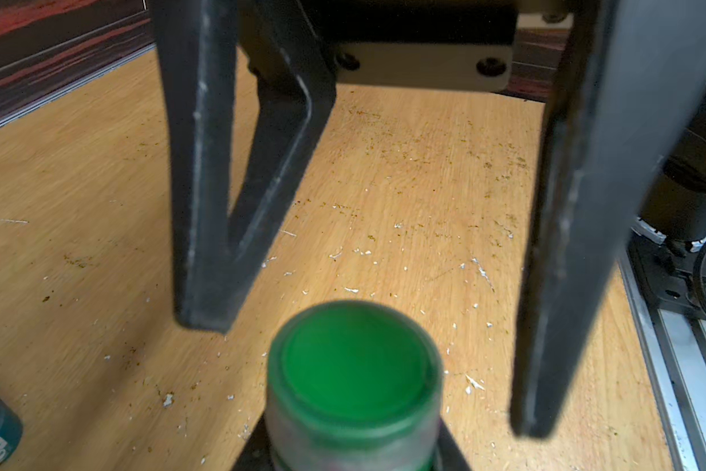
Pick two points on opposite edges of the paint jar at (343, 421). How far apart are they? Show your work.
Real size ~ 3.0 cm
Edges: (265, 417), (438, 426)
Apparent size = sqrt((438 - 265)**2 + (426 - 417)**2) = 173 px
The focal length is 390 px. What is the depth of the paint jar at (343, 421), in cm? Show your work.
Distance = focal length * real size / apparent size = 390 * 3.0 / 173 = 6.8 cm
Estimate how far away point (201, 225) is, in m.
0.074
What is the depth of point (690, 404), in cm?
27.2
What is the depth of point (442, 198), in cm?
41.6
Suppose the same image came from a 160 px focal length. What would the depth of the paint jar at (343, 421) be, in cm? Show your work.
Distance = focal length * real size / apparent size = 160 * 3.0 / 173 = 2.8 cm
